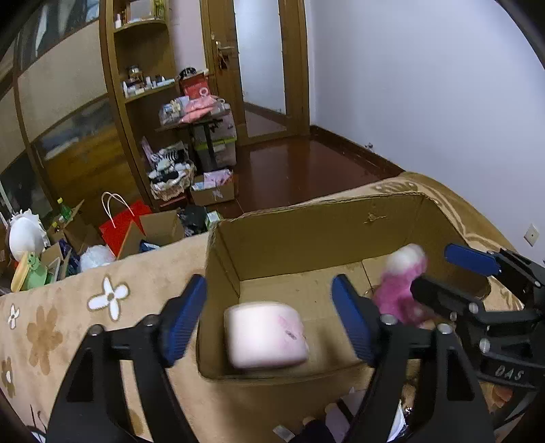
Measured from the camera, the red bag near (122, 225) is twenty-five inches away.
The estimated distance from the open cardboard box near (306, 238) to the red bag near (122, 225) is twenty-eight inches.
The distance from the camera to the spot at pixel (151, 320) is three inches.
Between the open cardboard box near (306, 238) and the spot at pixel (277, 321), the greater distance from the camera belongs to the open cardboard box near (306, 238).
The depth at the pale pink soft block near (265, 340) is five inches.
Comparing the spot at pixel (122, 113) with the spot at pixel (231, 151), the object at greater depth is the spot at pixel (231, 151).
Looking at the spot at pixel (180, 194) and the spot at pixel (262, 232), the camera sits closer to the spot at pixel (262, 232).
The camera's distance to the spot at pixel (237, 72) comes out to fifty-four inches.
